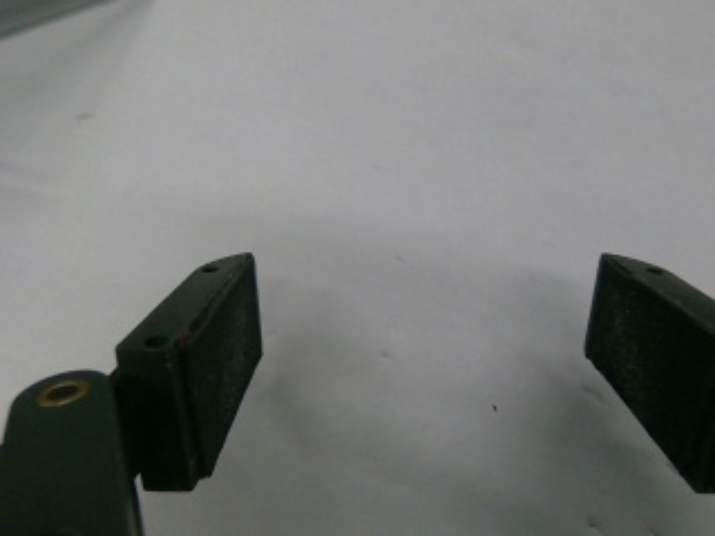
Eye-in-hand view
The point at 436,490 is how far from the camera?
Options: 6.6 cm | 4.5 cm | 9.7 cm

9.7 cm

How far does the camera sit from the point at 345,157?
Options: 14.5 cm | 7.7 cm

14.5 cm

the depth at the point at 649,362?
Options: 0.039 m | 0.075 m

0.075 m

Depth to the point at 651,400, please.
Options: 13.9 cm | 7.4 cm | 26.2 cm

7.4 cm

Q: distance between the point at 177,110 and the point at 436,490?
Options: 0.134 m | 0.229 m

0.134 m

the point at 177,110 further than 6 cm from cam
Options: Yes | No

Yes

